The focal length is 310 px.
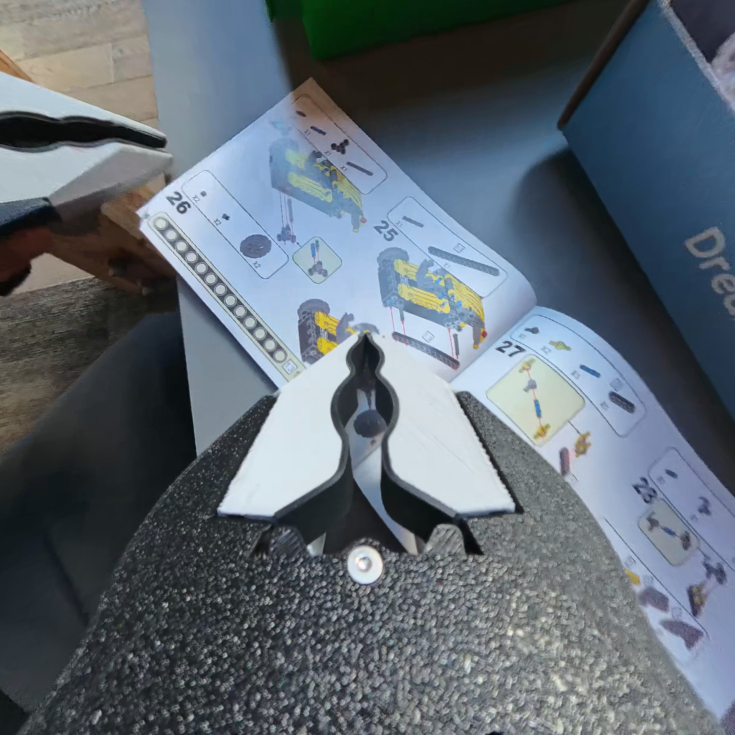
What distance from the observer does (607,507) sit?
14.2 centimetres

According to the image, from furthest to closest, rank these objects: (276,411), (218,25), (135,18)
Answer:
1. (135,18)
2. (218,25)
3. (276,411)

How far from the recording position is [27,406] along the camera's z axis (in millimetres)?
856

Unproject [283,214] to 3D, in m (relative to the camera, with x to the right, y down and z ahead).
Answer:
(-0.046, -0.085, 0.170)

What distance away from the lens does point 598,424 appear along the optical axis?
5.65 inches

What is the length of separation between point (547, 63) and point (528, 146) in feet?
0.182

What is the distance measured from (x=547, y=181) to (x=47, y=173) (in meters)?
0.242

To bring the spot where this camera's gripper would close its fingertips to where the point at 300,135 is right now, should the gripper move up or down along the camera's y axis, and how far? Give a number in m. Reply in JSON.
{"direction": "up", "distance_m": 0.119}

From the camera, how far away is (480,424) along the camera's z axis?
0.086 metres

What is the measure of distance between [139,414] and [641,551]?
1.167 feet

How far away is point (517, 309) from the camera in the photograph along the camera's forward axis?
0.158m

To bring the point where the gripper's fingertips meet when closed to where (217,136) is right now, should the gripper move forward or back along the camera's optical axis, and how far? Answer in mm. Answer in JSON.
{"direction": "forward", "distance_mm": 27}

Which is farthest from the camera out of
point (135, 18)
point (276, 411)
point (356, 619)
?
point (135, 18)

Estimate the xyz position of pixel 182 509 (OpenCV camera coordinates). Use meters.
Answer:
(-0.038, 0.029, 0.064)

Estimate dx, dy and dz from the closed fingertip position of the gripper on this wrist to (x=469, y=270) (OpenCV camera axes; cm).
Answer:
(5.4, -3.7, 1.0)

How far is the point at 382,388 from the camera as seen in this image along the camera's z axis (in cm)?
10.3

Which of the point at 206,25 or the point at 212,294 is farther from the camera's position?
the point at 206,25

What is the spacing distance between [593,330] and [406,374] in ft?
0.375

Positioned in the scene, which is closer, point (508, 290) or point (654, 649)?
point (654, 649)

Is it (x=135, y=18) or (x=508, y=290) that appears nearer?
(x=508, y=290)

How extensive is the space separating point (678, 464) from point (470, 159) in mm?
187

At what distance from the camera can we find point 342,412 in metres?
0.100

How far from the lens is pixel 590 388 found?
0.473 feet

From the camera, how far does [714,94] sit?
0.101m

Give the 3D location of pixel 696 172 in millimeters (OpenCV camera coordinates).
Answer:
(122, -72, 115)

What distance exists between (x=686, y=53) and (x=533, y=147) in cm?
7.2

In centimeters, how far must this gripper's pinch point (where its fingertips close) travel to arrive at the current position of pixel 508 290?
7.8
